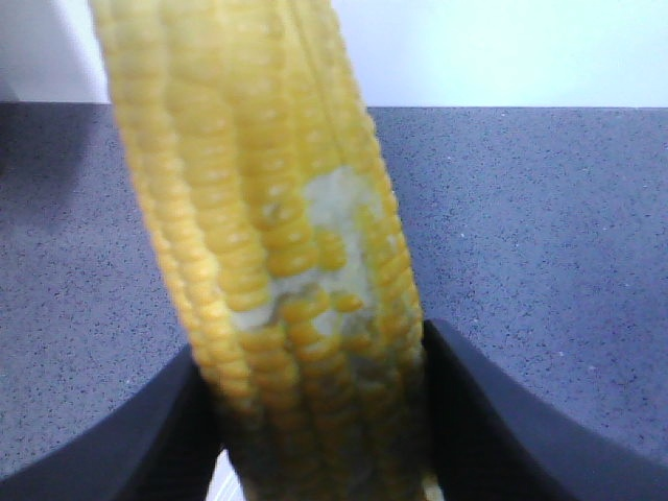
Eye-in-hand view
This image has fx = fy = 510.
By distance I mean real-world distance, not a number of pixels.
Straight-line distance, the spot at 347,217 to the spot at 150,466: 1.9 in.
Along the camera's viewing axis, the spot at 455,292 is 17.9 in out.
Of the spot at 444,452 and the spot at 150,466, the shallower in depth is the spot at 150,466.
The distance between the lens and the spot at 318,118 is 3.3 in.
distance from the spot at 455,292 to the spot at 576,218 is roughly 5.4 in
Between the spot at 576,218 and the spot at 350,108, the one lying at greater depth is the spot at 576,218.
The camera depth at the spot at 347,217 is 3.5 in.
